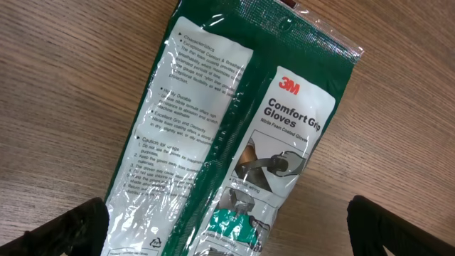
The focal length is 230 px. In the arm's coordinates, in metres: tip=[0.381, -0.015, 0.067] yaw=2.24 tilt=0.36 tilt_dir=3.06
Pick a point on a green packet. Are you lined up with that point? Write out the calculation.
Green packet: pixel (254, 62)
Where the gripper would land: (202, 159)
Error right in the image ≈ 0.035 m
Error up in the image ≈ 0.065 m
Image right, in the arm's axes = (cos(yaw), sin(yaw)) = (cos(2.24), sin(2.24)) = (-0.620, 0.784)
Image up, in the arm's axes = (-sin(yaw), cos(yaw)) = (-0.784, -0.620)
Move = error right × image right + error up × image up = 0.035 × (-0.620, 0.784) + 0.065 × (-0.784, -0.620) = (-0.073, -0.013) m
Goal = tip + move = (0.381, -0.015) + (-0.073, -0.013) = (0.308, -0.028) m
Length of the move = √((-0.073)² + (-0.013)²) = 0.074 m
Lined up (within 0.02 m)? 0.074 ≥ 0.02, so no
